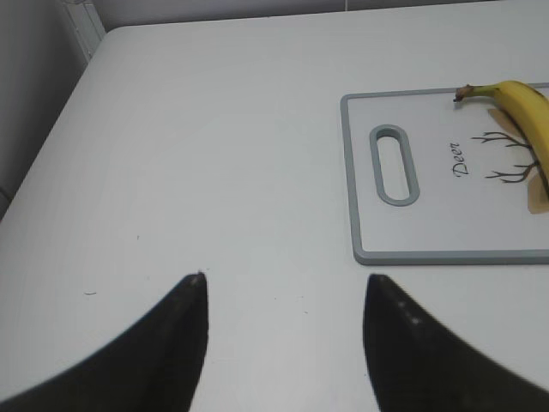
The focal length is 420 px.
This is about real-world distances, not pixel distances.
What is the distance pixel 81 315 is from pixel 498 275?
0.358 m

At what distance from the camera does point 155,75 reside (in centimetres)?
59.4

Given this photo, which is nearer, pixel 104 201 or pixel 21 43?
pixel 104 201

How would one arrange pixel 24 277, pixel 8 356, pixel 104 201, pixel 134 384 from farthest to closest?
pixel 104 201
pixel 24 277
pixel 8 356
pixel 134 384

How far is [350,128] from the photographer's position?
0.479 m

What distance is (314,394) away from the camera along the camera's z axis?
31.0 centimetres

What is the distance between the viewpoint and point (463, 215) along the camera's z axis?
38.9 cm

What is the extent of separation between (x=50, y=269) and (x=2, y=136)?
199 millimetres

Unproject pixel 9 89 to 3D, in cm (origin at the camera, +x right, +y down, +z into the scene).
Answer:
(-32.5, -12.6, 51.7)

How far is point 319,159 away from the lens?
457 millimetres

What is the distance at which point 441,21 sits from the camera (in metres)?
0.599

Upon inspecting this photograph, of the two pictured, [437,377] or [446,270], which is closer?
[437,377]

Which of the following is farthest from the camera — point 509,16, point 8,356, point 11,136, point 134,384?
point 509,16

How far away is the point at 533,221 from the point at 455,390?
370mm

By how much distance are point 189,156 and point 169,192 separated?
0.179 feet

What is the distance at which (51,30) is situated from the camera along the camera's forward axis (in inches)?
24.09

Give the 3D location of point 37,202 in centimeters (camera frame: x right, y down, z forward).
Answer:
(-26.1, 1.1, 46.4)

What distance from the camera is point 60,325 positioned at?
0.367 metres

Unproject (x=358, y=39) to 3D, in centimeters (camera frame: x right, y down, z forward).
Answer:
(11.5, -21.5, 59.3)

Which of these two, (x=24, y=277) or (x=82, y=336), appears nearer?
(x=82, y=336)

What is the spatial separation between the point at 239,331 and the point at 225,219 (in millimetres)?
117

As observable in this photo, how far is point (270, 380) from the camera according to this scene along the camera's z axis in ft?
1.048

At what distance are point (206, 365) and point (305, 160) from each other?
0.229m
